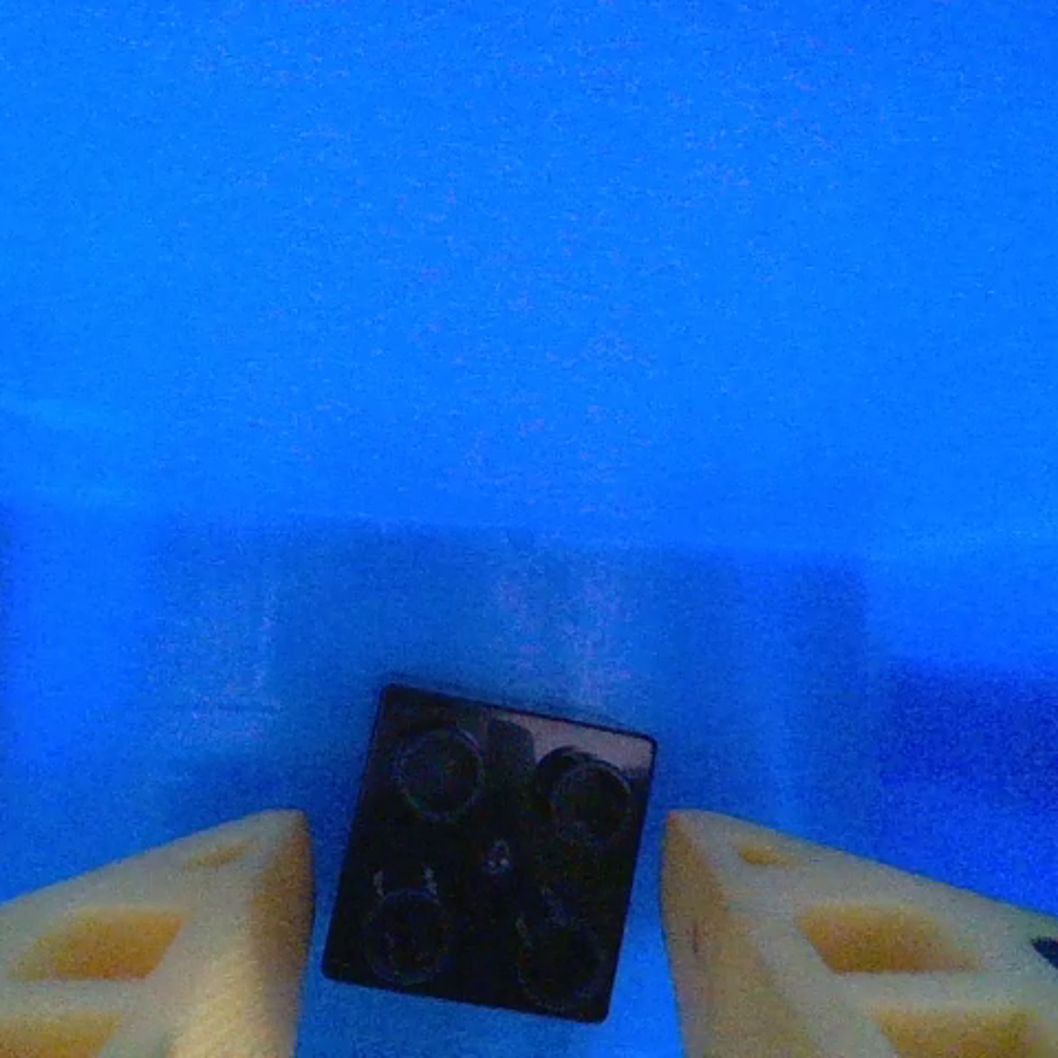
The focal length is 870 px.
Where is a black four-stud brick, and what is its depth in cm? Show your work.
Location: (492, 847)
Endpoints: (461, 1002), (520, 710)
Span in pixels = √((520 - 461)² + (1002 - 710)²) = 298 px
Real span ≈ 3.2 cm
Distance from the camera = focal length · real span / span in pixels = 870 · 3.2 / 298 = 9.3 cm
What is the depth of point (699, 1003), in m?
0.079
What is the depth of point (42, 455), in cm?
10.0
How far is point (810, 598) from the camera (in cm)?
11.7
